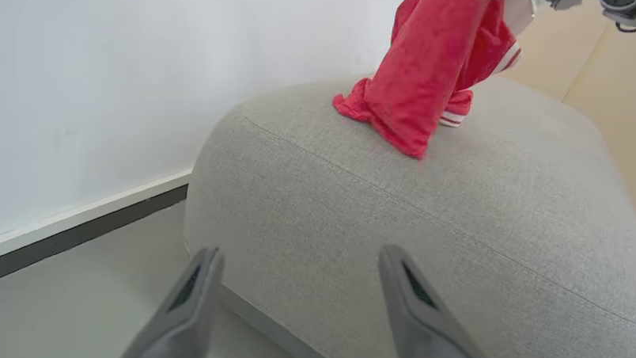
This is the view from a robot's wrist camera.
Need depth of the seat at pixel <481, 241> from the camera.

38.7 centimetres.

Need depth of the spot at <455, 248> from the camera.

39.0 centimetres.

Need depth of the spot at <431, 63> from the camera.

41.3 centimetres.

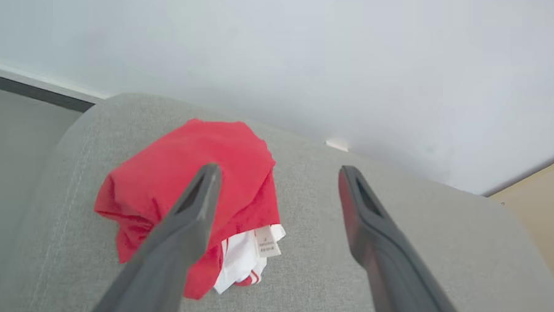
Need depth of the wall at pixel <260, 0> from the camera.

50.4 centimetres.

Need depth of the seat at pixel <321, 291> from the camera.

30.5 centimetres.

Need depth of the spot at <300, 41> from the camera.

56.2 centimetres.

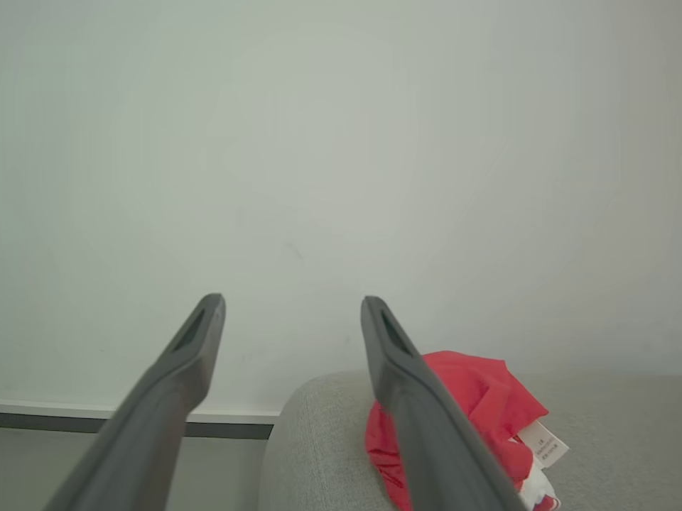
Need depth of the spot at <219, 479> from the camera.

61.2 centimetres.

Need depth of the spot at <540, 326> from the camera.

79.7 centimetres.

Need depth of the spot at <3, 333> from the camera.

56.0 centimetres.

